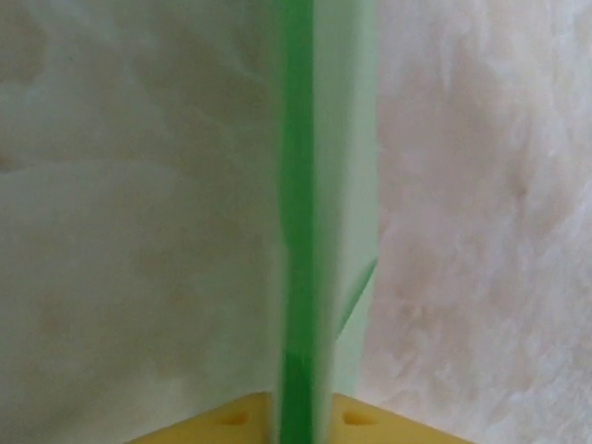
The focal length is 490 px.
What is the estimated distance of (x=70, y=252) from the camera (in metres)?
0.09

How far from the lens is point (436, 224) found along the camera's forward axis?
178mm

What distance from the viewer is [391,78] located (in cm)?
14.7

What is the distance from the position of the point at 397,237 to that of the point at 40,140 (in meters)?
0.11

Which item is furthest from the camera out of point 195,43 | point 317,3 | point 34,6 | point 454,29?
point 454,29

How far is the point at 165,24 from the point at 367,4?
0.06 metres

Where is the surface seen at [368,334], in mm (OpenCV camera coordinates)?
(24, 37, 162)

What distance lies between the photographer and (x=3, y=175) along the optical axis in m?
0.08

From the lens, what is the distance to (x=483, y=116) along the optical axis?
0.19 m

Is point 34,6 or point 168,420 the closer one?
point 34,6

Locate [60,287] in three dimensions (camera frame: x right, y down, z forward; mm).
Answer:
(-44, 12, 92)

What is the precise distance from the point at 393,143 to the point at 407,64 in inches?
0.95

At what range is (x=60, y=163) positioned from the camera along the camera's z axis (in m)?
0.09

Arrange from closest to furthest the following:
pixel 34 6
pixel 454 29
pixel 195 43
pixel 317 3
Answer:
pixel 34 6
pixel 195 43
pixel 317 3
pixel 454 29

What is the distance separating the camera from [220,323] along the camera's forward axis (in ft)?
0.39

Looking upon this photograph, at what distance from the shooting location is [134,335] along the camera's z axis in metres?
0.10

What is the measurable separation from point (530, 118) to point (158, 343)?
0.18 metres

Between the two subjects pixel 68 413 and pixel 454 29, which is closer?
pixel 68 413

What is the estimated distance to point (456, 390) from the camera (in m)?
0.21

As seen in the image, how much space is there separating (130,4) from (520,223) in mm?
194

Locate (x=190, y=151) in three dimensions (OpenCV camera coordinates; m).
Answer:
(-0.023, -0.015, 0.106)

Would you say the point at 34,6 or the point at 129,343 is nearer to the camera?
the point at 34,6

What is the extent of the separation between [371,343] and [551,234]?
14.6cm
